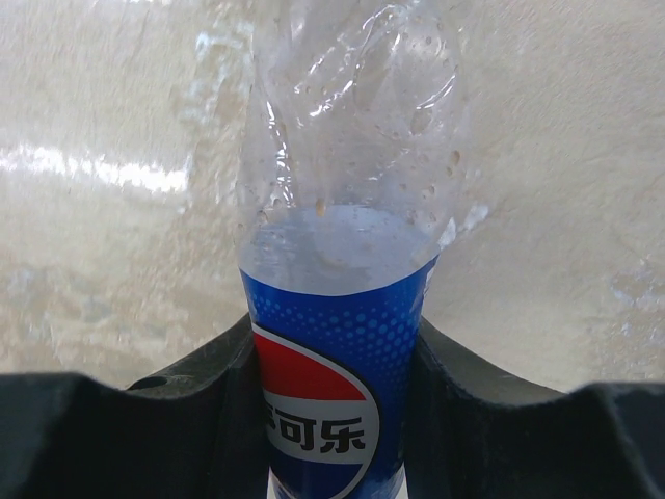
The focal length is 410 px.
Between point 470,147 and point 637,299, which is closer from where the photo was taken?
point 470,147

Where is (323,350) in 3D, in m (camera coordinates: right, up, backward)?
(-0.004, -0.020, -0.087)

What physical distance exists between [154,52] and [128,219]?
6.5cm

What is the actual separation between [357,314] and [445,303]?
10.7cm

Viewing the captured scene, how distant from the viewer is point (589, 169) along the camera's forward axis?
6.09 inches

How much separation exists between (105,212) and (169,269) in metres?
0.03

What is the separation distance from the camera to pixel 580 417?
33 millimetres

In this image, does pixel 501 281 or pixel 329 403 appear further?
pixel 501 281

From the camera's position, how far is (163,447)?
33mm

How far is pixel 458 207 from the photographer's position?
161 millimetres

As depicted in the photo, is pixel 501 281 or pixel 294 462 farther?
pixel 501 281

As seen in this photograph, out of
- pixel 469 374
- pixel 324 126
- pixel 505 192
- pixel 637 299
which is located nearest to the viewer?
pixel 469 374

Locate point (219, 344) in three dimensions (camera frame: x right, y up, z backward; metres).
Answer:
(-0.028, -0.021, -0.095)

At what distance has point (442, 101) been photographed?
0.14 metres

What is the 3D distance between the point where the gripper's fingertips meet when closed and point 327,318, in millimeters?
65

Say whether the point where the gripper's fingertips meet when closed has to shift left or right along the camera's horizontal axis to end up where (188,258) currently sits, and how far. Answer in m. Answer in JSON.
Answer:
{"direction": "left", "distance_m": 0.063}

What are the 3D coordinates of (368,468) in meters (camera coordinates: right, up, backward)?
(0.007, -0.051, -0.098)

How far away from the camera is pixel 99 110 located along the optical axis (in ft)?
0.48

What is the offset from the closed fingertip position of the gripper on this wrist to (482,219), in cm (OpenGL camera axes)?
(5.8, 3.2, -1.5)

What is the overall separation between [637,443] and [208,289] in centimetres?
17.0

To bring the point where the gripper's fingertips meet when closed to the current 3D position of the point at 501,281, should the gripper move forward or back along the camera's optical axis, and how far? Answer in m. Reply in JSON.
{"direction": "forward", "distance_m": 0.028}

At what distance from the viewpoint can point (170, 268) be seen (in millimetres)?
175

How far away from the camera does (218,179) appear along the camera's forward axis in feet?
0.52

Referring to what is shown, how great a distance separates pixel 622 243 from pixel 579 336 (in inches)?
1.90

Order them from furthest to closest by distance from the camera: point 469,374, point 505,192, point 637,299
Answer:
point 637,299
point 505,192
point 469,374

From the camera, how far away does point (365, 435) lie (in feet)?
0.31
